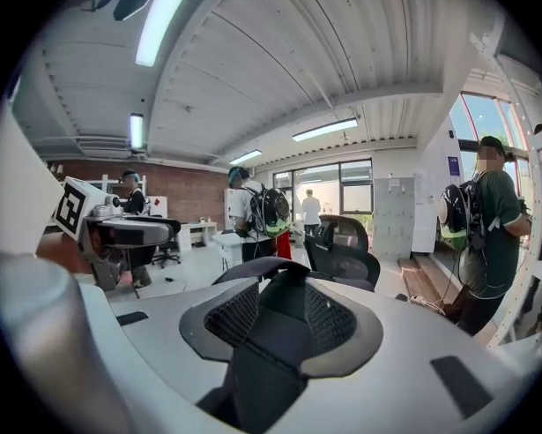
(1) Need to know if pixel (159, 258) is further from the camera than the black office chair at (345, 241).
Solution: yep
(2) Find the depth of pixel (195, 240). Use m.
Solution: 4.036
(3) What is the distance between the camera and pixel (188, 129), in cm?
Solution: 236.6
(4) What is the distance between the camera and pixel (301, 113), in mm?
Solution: 1905
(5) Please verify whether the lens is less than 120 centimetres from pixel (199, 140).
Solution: nope
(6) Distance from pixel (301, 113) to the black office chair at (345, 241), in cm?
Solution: 233.2
